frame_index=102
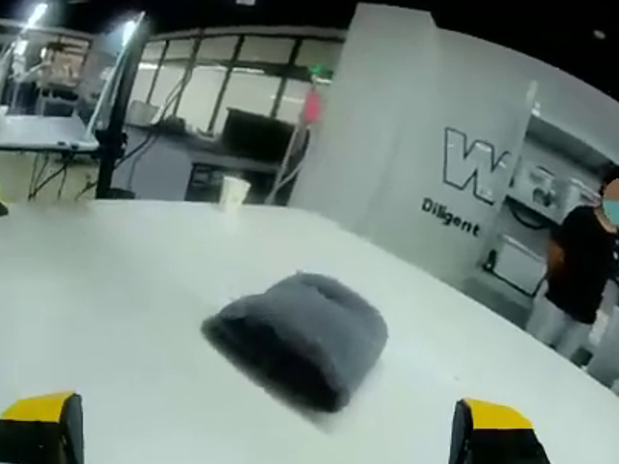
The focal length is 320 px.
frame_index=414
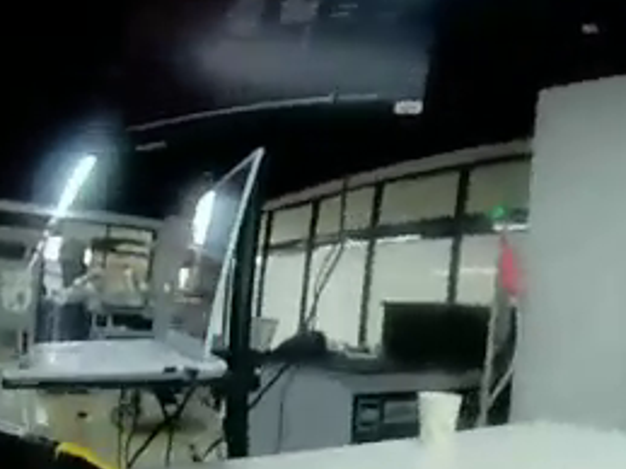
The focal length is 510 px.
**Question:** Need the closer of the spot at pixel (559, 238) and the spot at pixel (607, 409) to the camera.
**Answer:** The nearer one is the spot at pixel (607, 409).

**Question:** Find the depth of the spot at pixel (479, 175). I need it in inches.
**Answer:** Somewhere near 159.3 inches.

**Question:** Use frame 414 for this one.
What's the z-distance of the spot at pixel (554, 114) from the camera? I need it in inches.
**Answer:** About 114.4 inches from the camera.

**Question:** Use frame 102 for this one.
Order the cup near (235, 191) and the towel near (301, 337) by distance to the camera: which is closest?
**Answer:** Looks like the towel.

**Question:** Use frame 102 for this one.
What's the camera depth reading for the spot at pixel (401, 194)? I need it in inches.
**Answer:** Looks like 105.3 inches.

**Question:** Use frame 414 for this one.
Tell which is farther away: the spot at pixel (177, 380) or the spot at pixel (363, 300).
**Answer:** That would be the spot at pixel (363, 300).

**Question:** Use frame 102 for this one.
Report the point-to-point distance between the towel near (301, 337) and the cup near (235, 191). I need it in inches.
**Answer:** I'd say 22.8 inches.

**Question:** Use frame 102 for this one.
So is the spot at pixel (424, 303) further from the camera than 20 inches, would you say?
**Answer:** yes

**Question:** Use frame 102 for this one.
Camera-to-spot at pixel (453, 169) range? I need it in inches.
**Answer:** The spot at pixel (453, 169) sits about 97.5 inches away.

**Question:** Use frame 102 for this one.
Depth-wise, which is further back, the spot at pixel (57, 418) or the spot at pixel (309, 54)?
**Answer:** The spot at pixel (309, 54) lies farther out.

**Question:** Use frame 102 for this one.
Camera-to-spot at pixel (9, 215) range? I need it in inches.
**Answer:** Looks like 14.0 inches.

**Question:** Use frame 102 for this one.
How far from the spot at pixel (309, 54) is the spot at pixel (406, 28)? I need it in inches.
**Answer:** Somewhere around 57.4 inches.

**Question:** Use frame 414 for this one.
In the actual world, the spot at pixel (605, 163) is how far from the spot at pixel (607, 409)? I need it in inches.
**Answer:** Just about 56.5 inches.

